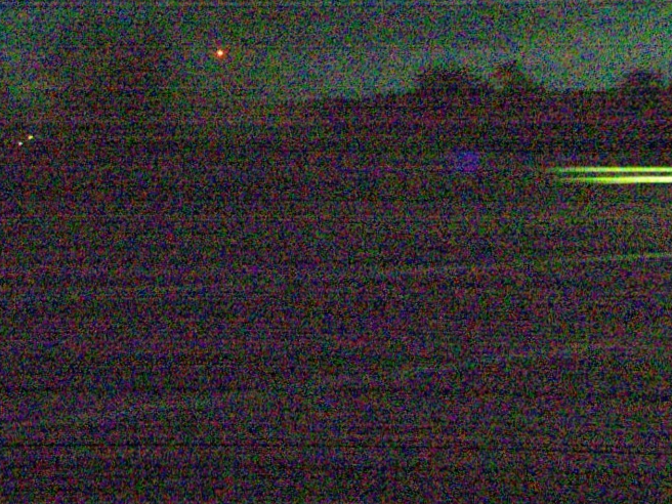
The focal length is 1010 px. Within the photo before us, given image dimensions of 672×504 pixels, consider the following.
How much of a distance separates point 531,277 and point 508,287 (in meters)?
0.90

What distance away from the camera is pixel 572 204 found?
51.4 ft

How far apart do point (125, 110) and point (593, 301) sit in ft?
91.5

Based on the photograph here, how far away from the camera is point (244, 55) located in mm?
12850

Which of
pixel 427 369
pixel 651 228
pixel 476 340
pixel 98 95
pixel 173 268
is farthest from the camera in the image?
pixel 98 95

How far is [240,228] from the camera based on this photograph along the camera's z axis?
11838 mm

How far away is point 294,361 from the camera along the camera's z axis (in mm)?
7022

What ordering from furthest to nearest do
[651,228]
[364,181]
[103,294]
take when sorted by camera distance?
1. [651,228]
2. [364,181]
3. [103,294]

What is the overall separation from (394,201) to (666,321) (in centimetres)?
462

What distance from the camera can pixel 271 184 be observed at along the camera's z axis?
41.0 ft

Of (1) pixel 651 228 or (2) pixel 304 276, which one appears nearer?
(2) pixel 304 276

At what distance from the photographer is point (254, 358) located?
7.01 meters

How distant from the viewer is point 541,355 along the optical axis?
769cm

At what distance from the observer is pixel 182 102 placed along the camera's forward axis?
4030cm

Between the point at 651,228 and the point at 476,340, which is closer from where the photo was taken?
the point at 476,340

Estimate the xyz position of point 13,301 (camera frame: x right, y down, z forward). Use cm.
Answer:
(-285, 44, 870)

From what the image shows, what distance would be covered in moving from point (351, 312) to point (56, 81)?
101 ft

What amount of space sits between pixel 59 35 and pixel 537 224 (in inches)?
1058

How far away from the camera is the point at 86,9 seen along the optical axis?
37.6 metres

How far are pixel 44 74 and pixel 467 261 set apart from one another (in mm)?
27911

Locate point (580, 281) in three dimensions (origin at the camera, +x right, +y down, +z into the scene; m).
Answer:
(2.63, 0.27, 11.82)

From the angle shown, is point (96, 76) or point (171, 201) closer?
point (171, 201)

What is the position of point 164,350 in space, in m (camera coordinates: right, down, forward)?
(-1.22, 0.67, 7.13)
